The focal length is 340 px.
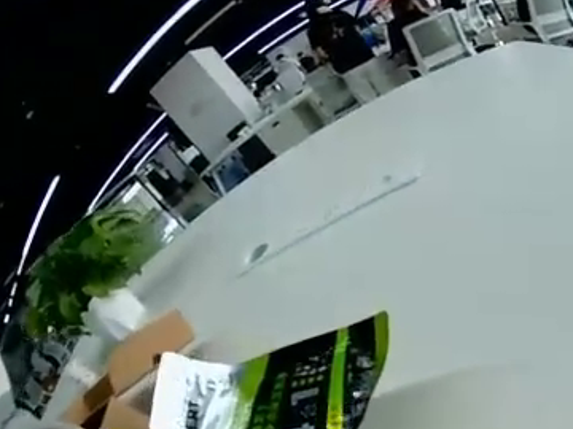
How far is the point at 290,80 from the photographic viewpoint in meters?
5.303

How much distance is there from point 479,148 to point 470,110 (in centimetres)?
14.7

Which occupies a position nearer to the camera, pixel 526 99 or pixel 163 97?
pixel 526 99

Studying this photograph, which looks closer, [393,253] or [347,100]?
[393,253]

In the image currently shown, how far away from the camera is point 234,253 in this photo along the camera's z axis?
0.572 m

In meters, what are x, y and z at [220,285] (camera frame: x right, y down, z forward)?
(-0.103, 0.105, 0.504)

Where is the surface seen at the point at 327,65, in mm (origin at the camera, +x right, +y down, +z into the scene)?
(292, -1323, 2726)

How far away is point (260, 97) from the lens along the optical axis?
5383mm

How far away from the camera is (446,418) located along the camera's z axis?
13.2 cm

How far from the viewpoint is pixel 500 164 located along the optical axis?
0.918ft

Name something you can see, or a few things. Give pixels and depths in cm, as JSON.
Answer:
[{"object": "potted plant", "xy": [89, 251], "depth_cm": 62.2}, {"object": "open cardboard shoe box", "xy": [129, 363], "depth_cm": 26.3}, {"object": "round fitting", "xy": [258, 253], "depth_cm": 49.2}]

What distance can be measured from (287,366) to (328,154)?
1.847ft

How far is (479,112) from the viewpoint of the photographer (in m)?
0.411

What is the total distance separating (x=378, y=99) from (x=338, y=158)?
36.6cm

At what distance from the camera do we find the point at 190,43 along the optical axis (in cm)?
493.6

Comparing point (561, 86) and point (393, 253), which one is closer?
point (393, 253)

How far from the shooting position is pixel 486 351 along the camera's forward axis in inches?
5.82

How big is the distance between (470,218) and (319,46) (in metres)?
2.671
